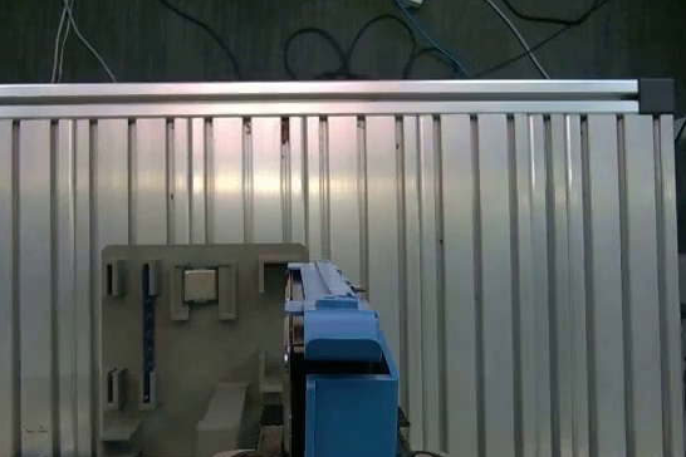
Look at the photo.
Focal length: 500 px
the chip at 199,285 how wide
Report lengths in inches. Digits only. 1.3
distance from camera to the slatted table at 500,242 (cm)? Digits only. 52.5
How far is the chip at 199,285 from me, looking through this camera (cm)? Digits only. 49.8
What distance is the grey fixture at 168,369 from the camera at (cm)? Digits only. 50.4
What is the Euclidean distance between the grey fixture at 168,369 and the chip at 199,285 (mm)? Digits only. 92
